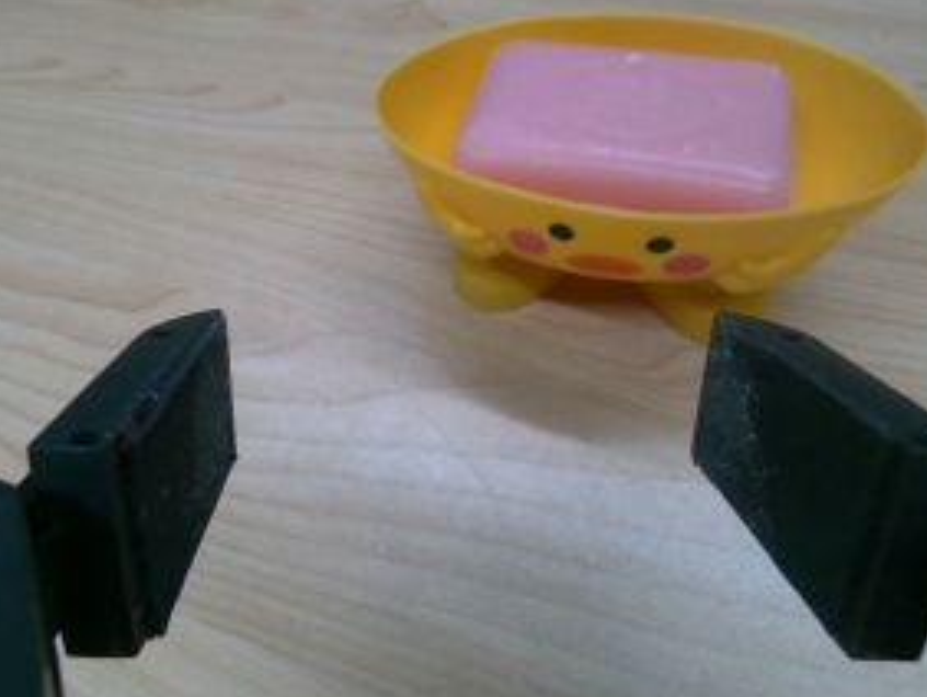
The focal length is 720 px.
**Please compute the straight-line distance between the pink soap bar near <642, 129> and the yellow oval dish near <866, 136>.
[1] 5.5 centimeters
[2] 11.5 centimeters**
[1] 5.5 centimeters

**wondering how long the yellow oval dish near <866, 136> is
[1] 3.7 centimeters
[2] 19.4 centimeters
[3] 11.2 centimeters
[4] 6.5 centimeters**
[3] 11.2 centimeters

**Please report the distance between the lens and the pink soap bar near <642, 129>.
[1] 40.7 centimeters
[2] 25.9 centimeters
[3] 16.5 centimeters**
[3] 16.5 centimeters

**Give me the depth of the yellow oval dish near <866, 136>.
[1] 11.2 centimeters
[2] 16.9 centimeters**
[2] 16.9 centimeters

